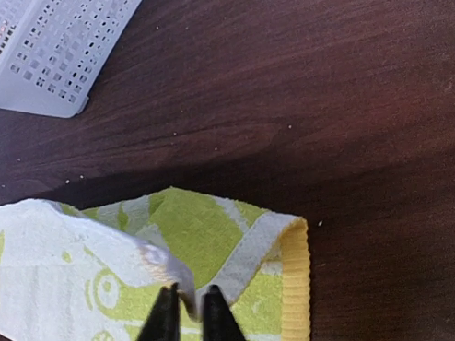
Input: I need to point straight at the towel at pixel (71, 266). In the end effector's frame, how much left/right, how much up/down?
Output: To line the gripper up with the towel at pixel (71, 266) in its own frame, it should move 9.3 centimeters to the left and 10.1 centimeters down.
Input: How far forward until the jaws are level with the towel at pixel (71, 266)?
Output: 9.7 centimeters from the fingertips.
